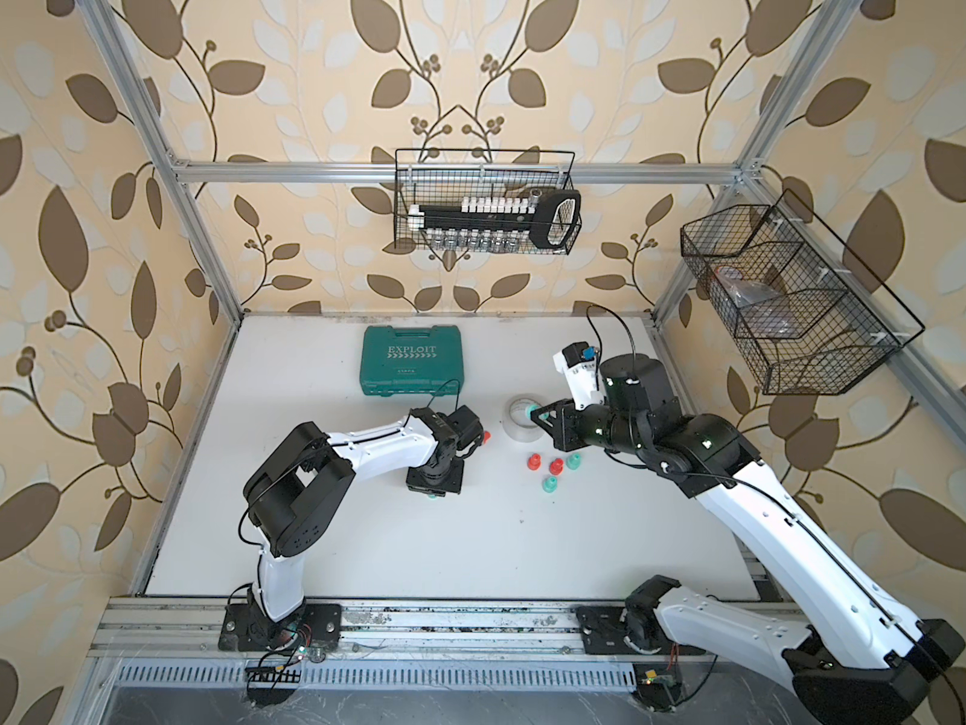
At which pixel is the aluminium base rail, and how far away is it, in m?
(593, 641), 0.745 m
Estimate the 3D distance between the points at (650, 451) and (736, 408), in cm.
65.6
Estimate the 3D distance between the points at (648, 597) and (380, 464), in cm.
45.5
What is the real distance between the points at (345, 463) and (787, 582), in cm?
45.9
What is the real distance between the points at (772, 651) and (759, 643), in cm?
2.2
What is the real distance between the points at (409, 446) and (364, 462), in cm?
9.1
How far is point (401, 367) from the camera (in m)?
1.06
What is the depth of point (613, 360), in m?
0.55
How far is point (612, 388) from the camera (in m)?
0.53
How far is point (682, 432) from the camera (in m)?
0.48
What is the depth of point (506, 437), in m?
0.99
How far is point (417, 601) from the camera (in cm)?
79.5
